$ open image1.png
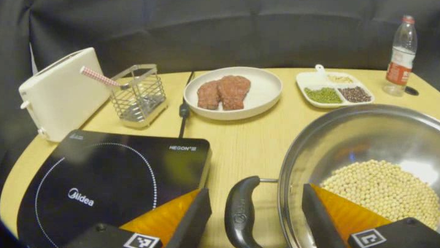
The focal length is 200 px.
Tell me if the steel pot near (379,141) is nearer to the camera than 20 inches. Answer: yes
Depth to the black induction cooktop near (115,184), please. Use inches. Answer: 8
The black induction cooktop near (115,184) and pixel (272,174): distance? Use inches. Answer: 8
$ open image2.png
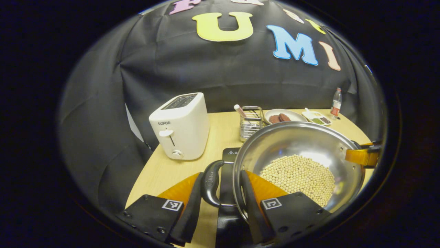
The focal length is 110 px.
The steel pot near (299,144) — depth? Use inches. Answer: 8
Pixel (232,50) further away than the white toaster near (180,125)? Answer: yes
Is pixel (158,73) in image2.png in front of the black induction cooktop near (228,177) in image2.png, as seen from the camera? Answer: no
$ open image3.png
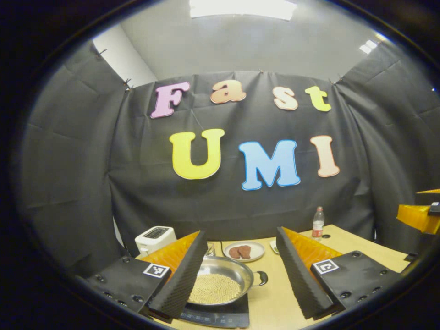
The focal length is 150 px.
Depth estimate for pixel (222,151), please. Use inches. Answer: 36
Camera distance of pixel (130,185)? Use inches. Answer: 35
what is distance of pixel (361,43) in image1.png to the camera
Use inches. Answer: 17
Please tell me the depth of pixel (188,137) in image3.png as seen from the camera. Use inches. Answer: 37
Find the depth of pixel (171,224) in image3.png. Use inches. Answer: 34
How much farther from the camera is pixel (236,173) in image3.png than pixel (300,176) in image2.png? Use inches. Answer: 29
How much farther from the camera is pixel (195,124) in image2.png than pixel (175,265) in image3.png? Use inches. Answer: 8
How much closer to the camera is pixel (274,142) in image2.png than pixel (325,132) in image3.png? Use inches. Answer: 24
